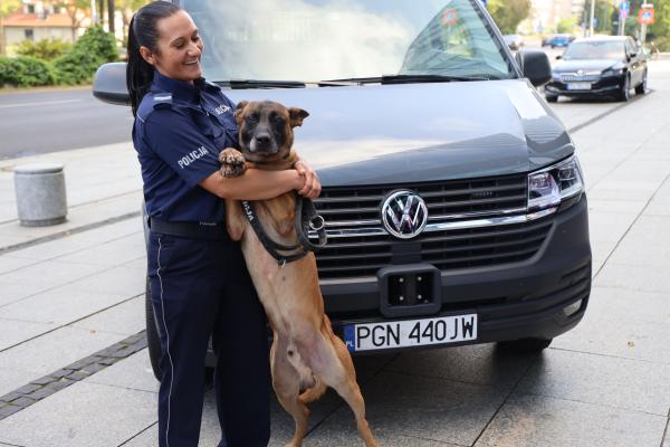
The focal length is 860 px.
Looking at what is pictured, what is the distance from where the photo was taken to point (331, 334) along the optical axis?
11.0 feet

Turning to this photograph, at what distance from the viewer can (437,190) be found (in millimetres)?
3734

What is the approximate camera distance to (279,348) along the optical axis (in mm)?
3383

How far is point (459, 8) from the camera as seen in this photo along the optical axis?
17.8 ft

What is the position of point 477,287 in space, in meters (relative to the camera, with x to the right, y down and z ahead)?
(0.62, 0.28, 3.72)

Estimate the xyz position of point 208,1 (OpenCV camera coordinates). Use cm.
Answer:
(-74, -129, 502)

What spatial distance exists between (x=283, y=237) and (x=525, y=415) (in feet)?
5.43

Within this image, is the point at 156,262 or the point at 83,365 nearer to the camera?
the point at 156,262

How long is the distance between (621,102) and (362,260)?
1997cm

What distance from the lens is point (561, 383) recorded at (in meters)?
4.41

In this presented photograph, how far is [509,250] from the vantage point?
12.6 ft

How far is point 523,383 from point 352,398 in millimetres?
1447

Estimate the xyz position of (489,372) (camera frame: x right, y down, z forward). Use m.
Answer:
(0.83, 0.80, 4.60)

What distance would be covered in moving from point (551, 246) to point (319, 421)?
4.40 feet

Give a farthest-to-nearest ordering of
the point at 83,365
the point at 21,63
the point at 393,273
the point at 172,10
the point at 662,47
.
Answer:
the point at 662,47
the point at 21,63
the point at 83,365
the point at 393,273
the point at 172,10

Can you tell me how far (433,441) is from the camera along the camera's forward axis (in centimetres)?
380

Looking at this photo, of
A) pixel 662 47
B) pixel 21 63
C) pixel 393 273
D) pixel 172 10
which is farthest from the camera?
pixel 662 47

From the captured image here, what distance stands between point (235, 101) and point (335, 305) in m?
1.25

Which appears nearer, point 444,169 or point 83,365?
point 444,169

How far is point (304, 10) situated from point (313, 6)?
2.9 inches

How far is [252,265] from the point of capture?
3.14 metres

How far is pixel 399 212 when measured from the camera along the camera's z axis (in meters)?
3.66

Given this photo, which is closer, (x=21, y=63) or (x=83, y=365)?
(x=83, y=365)
